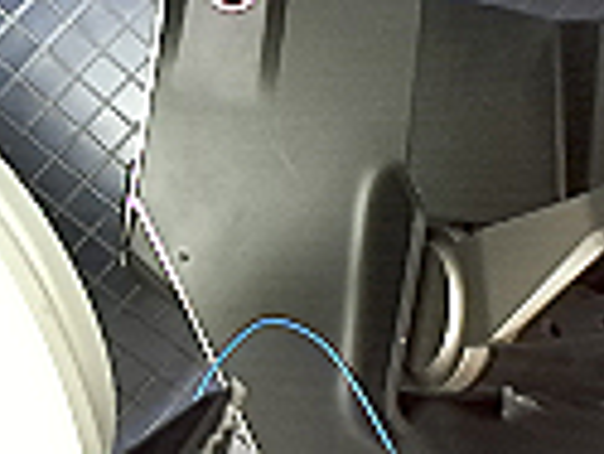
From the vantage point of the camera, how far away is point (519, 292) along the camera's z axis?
26.0 cm

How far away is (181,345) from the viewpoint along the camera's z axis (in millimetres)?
650

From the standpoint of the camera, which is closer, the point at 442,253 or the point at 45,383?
the point at 45,383

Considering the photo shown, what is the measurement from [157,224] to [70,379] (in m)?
0.14

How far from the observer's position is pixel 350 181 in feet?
1.23

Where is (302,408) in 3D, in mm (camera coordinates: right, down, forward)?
(0, 152, 358)

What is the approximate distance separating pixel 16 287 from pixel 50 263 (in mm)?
32

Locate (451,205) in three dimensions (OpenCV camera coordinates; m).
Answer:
(0.143, -0.021, 0.420)

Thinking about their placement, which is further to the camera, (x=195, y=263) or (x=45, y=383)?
(x=195, y=263)

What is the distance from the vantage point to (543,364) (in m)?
0.31

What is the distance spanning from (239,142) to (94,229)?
365mm

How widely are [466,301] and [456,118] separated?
215 mm

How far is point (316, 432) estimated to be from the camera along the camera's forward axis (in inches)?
14.18

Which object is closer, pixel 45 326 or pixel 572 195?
pixel 45 326

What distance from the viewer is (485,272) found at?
28.5cm

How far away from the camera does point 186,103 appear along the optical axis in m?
0.35

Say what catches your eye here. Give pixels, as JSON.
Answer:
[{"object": "thin blue cable", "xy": [277, 326]}]

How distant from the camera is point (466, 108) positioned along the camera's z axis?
44.0 cm
